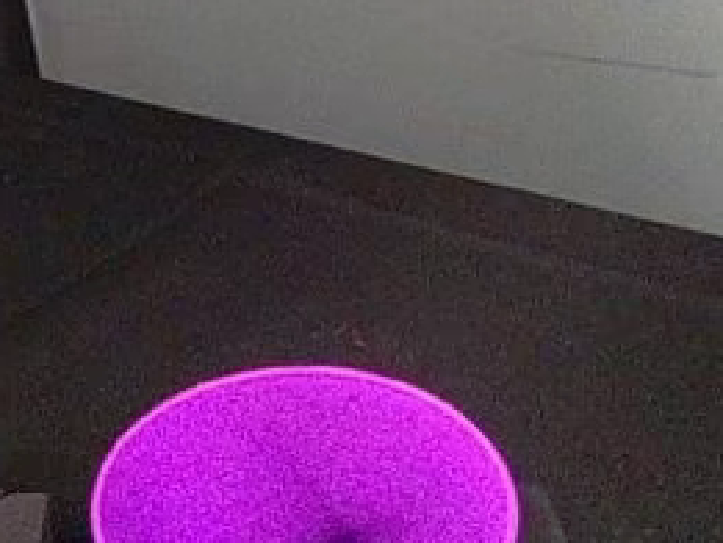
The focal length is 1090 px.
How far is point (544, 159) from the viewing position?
2.513ft

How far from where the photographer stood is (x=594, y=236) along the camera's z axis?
404 mm

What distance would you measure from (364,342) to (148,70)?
622mm

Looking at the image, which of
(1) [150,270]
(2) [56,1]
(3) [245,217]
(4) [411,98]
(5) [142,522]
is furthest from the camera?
(2) [56,1]

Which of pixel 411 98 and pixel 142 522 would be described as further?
pixel 411 98

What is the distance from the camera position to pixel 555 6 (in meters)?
0.709

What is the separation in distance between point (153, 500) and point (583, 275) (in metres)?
0.246

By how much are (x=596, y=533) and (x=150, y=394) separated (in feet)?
0.430

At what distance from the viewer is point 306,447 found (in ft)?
0.556

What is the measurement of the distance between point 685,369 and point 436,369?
0.237ft

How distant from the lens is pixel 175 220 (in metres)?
0.419

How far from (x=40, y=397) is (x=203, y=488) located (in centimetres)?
18.0

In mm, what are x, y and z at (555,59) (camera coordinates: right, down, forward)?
(125, -139, 726)

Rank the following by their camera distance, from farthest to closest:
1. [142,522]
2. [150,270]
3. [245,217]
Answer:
1. [245,217]
2. [150,270]
3. [142,522]

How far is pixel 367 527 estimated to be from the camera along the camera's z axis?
0.173m

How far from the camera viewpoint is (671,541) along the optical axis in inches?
11.46

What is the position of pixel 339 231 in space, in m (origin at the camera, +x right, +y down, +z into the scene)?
(-0.009, -0.015, 0.411)

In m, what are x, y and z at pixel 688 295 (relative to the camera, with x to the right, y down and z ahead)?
(0.104, 0.006, 0.376)

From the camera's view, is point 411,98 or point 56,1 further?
point 56,1

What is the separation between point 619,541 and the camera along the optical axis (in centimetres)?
29.1

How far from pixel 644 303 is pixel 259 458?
22.8 cm

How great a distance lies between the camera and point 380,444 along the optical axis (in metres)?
0.167

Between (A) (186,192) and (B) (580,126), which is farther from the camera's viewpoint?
(B) (580,126)
